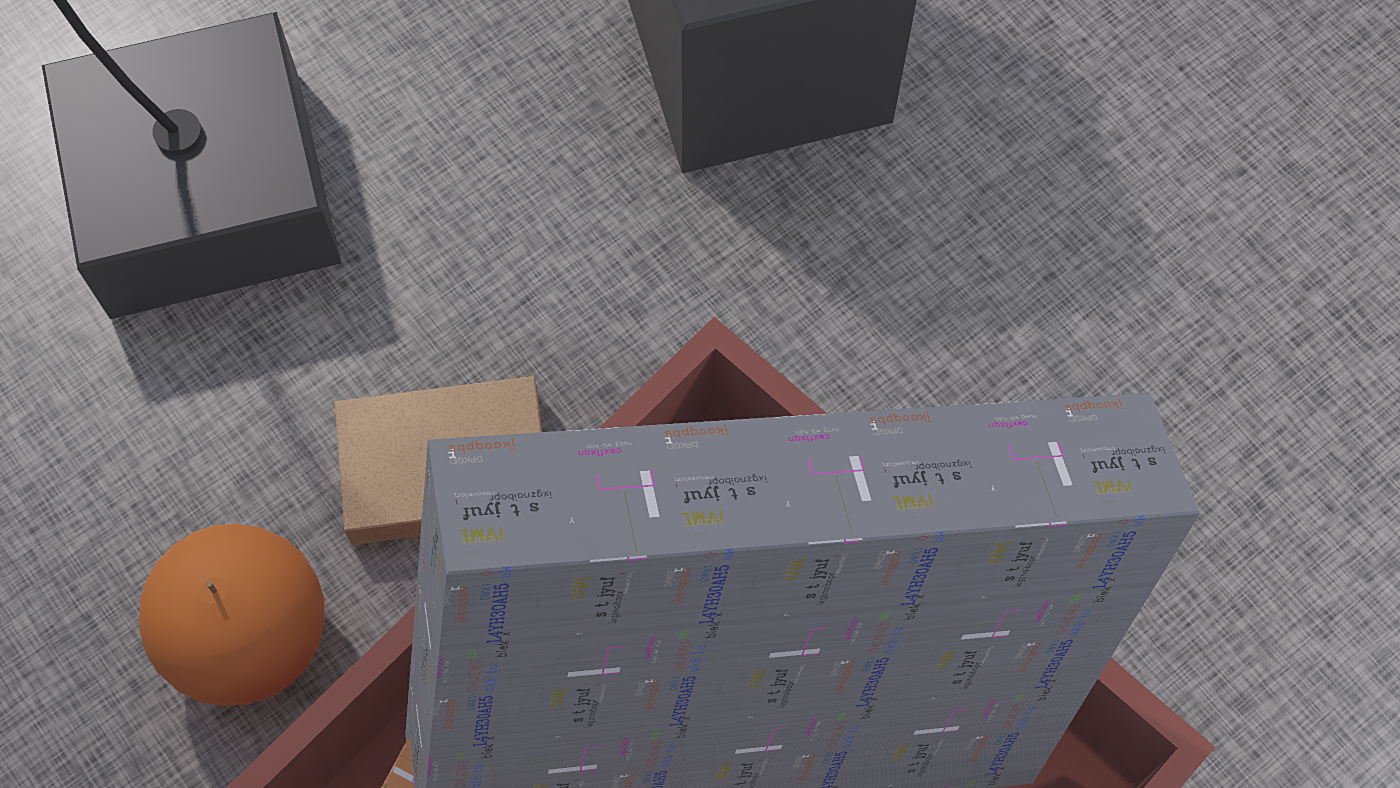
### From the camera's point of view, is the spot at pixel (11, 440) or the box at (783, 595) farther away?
the spot at pixel (11, 440)

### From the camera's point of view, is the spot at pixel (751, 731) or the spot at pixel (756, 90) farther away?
the spot at pixel (756, 90)

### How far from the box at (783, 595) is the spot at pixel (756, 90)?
368mm

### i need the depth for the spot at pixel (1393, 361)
1011mm

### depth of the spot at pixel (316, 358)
1007mm

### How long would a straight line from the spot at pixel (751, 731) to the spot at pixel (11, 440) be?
437mm

